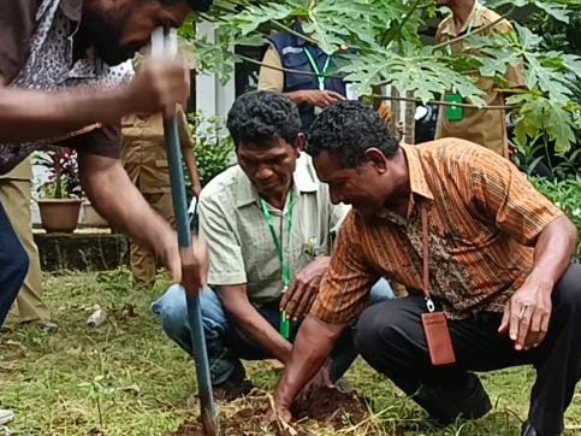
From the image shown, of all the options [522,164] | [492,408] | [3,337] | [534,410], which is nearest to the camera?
[534,410]

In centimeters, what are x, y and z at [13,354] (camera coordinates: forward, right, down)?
(532, -131, 65)

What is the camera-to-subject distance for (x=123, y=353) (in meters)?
5.17

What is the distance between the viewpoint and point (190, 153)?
7014 millimetres

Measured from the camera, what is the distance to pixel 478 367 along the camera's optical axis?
368cm

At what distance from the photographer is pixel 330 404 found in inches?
146

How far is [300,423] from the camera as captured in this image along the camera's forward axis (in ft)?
11.7

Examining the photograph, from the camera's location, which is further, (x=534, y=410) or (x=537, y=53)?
(x=537, y=53)

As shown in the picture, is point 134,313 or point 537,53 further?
point 134,313

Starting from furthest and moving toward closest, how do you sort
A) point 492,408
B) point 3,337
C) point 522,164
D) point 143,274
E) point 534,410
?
point 522,164
point 143,274
point 3,337
point 492,408
point 534,410

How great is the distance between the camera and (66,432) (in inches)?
146

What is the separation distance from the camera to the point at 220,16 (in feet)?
15.3

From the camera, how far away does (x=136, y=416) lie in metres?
3.89

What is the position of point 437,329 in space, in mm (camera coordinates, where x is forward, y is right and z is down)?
(3505, 469, 356)

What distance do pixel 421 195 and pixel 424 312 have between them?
409mm

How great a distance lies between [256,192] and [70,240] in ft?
17.4

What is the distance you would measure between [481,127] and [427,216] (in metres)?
3.18

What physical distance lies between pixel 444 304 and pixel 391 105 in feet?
6.78

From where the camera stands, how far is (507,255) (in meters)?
3.54

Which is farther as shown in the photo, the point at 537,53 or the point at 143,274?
the point at 143,274

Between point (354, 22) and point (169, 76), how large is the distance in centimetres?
198

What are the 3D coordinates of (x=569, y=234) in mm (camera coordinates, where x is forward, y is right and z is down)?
(3259, 833, 48)

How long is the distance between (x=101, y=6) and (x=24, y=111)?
15.3 inches
